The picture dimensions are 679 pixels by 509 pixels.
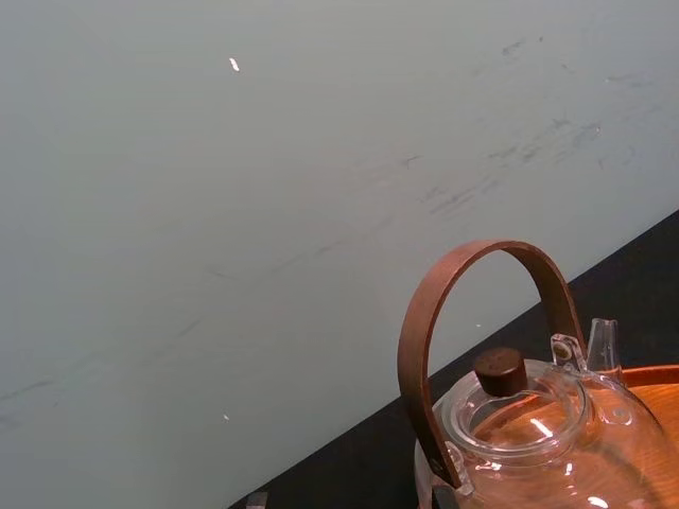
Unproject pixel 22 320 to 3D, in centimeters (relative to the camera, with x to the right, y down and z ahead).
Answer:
(-27.1, 5.6, 35.3)

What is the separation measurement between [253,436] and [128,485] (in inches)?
4.80

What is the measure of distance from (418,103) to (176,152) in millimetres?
229

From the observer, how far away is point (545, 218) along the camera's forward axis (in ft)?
1.536

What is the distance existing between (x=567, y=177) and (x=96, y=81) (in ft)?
1.550

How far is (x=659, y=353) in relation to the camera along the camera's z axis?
1.001 feet

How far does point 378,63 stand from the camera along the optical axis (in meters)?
0.389

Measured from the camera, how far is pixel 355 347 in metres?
0.431

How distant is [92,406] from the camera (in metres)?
0.377

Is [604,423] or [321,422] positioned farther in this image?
[321,422]

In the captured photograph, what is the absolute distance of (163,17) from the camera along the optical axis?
34.1cm

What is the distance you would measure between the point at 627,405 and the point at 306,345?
0.279 metres

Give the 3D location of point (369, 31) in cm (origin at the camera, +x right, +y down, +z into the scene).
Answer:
(2.4, -20.4, 38.1)

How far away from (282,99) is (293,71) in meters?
0.026

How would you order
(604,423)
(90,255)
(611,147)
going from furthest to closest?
1. (611,147)
2. (90,255)
3. (604,423)

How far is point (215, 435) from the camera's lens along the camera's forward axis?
1.351ft

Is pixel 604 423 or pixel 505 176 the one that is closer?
pixel 604 423

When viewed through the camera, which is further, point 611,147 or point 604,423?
point 611,147

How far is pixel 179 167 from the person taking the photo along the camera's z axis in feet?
1.189

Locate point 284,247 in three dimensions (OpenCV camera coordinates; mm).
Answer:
(-55, -7, 396)

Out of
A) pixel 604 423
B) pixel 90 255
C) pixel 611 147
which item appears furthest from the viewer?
pixel 611 147

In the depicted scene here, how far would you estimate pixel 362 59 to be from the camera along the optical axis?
1.262ft

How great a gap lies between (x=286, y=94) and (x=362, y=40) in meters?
0.086
